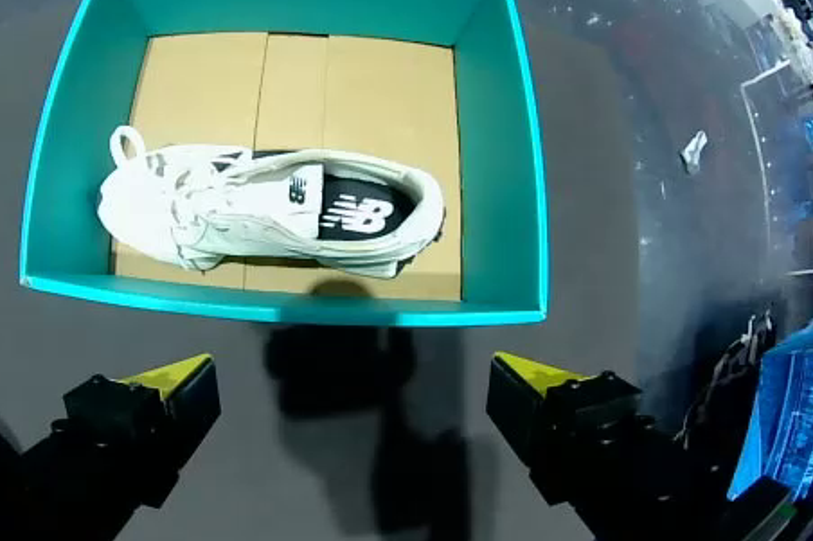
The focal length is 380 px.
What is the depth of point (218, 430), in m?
0.318
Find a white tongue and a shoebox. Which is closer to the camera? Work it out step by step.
White tongue: at (292, 198), depth ≈ 25.5 cm
Shoebox: at (263, 44), depth ≈ 37.3 cm
Comparison: 25.5 < 37.3
Closer: white tongue
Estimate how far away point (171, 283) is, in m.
0.324
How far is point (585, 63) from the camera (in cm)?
43.6
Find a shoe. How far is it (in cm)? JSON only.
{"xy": [191, 205], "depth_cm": 25.9}
